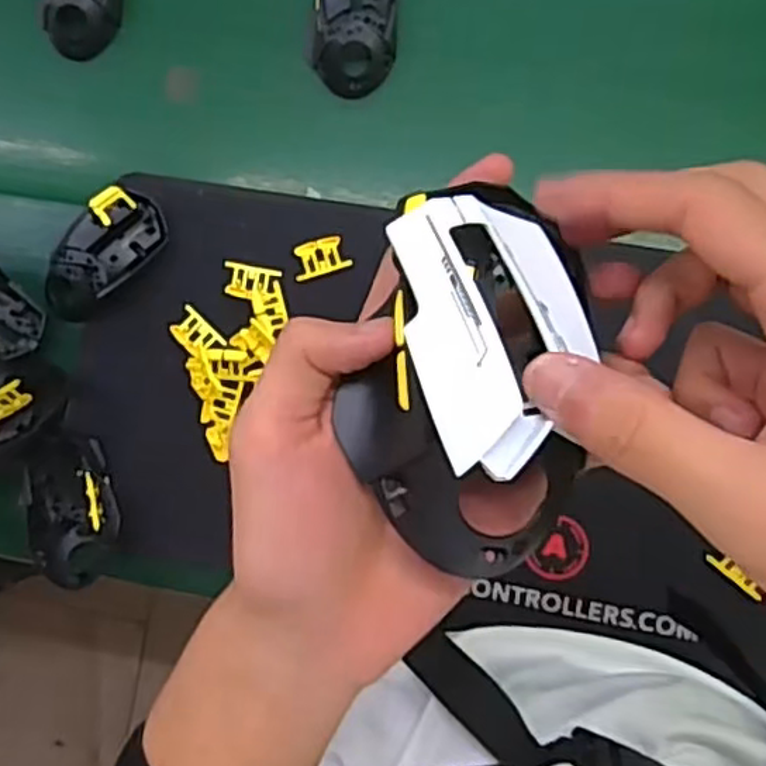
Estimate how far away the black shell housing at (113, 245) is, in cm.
68.3
